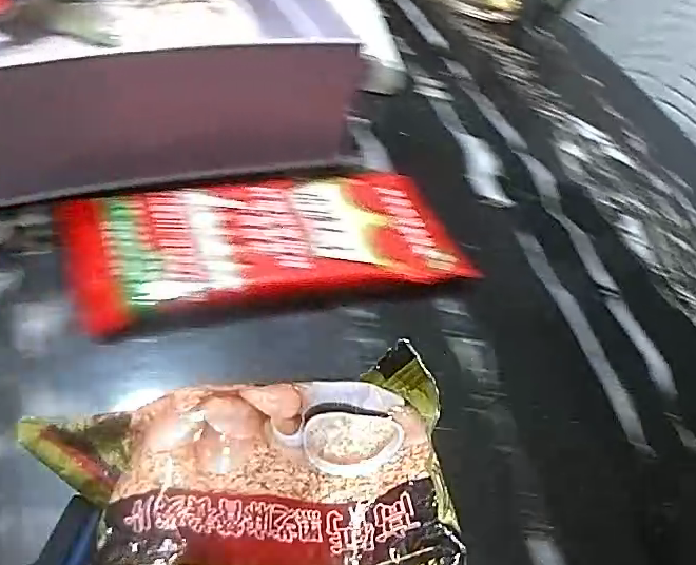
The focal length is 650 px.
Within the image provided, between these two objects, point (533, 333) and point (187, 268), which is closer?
point (187, 268)

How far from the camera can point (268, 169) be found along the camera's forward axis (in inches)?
9.94

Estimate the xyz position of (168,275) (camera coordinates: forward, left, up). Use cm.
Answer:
(19.4, 5.5, 0.2)

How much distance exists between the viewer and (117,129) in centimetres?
21.0

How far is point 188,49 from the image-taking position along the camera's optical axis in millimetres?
200

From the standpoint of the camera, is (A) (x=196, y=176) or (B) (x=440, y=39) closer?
(A) (x=196, y=176)

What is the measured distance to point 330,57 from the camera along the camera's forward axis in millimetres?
227

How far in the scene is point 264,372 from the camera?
19.0cm

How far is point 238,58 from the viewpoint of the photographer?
211 millimetres

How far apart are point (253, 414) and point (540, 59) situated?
385 mm

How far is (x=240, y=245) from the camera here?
20.9cm

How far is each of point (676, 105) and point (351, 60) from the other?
0.35 m

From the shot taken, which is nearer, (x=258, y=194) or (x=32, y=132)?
(x=32, y=132)

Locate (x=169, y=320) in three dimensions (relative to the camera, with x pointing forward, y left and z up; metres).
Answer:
(0.194, 0.055, -0.012)

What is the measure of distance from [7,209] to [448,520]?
191 millimetres

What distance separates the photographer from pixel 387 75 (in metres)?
0.31

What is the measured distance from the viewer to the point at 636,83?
0.44 metres

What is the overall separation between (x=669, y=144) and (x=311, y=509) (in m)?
0.38

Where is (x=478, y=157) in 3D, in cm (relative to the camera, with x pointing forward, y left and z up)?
(30.0, -6.2, 5.9)

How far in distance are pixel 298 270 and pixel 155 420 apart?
11.6 cm

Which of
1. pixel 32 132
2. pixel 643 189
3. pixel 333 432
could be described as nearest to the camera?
pixel 333 432

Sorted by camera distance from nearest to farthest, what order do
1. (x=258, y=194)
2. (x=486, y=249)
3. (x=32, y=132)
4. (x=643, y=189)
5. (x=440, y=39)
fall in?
(x=32, y=132) → (x=258, y=194) → (x=486, y=249) → (x=643, y=189) → (x=440, y=39)

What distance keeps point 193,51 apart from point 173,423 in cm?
14.7
